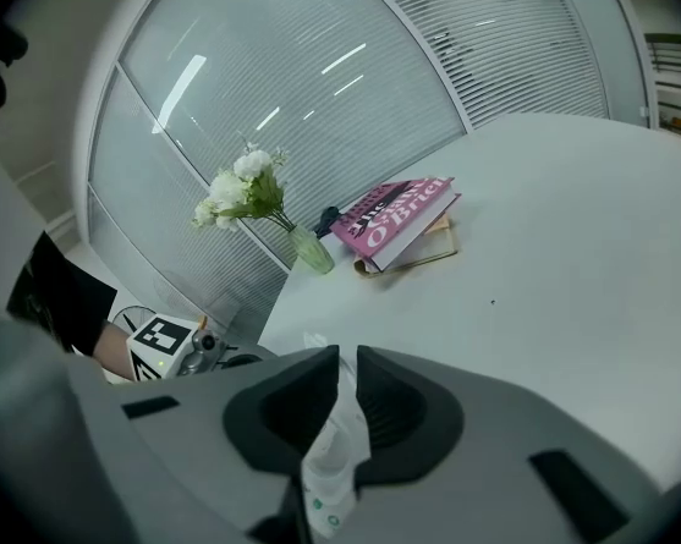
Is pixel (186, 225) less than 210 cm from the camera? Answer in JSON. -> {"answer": true}
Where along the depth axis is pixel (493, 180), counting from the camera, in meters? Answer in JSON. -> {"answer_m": 0.260}
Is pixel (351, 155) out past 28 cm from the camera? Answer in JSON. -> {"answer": true}
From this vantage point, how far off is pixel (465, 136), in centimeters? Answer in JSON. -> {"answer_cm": 49.4}
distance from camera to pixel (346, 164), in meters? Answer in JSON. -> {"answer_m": 0.673}
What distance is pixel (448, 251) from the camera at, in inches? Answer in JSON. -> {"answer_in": 9.0}
